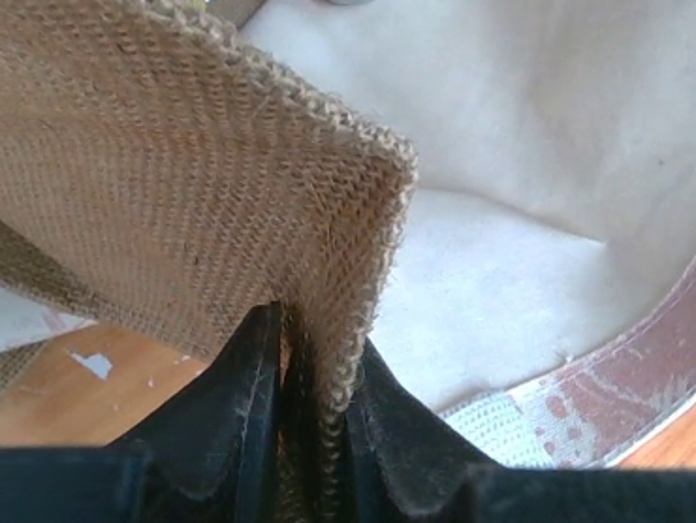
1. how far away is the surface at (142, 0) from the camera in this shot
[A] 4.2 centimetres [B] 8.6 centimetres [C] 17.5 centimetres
[B] 8.6 centimetres
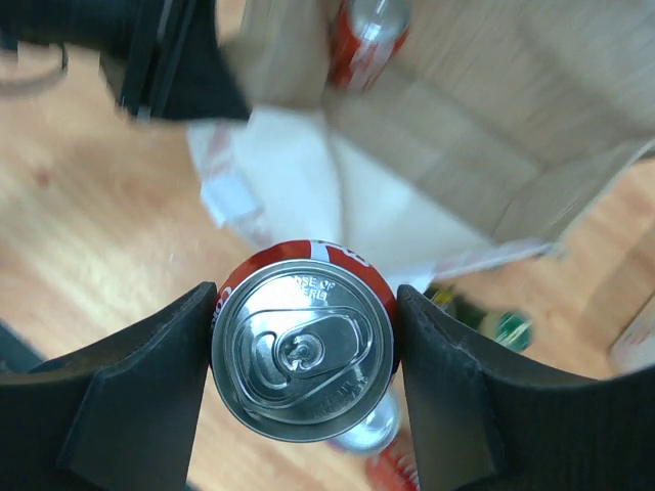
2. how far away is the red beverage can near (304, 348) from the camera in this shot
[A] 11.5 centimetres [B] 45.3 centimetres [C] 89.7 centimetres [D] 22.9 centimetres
[A] 11.5 centimetres
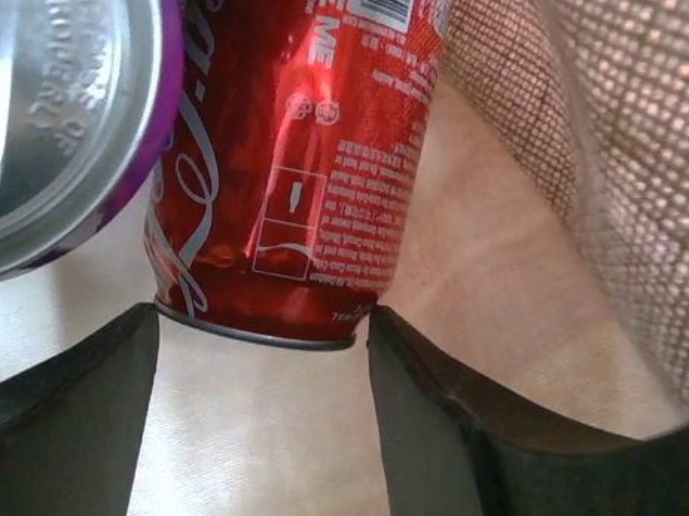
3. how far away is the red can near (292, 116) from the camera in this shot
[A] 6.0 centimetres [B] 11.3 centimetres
[B] 11.3 centimetres
